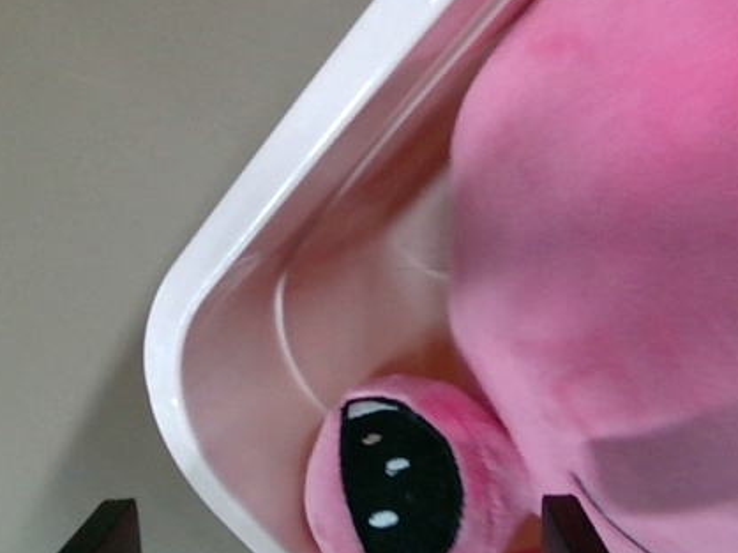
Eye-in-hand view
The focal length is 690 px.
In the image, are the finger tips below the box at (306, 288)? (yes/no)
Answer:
Yes.
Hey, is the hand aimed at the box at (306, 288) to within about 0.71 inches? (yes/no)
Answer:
No
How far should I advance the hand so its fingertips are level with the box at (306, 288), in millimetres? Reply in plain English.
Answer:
Measured along the approach axis, the fingertips are short of the box at (306, 288) by 75 millimetres.
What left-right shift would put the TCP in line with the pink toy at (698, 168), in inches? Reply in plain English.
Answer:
With respect to the gripper tips, the lateral displacement of the pink toy at (698, 168) is 2.7 inches to the right.
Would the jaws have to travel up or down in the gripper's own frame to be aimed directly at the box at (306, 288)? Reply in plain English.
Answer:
For pointing at the box at (306, 288), the required vertical shift in gripper coordinates is up.
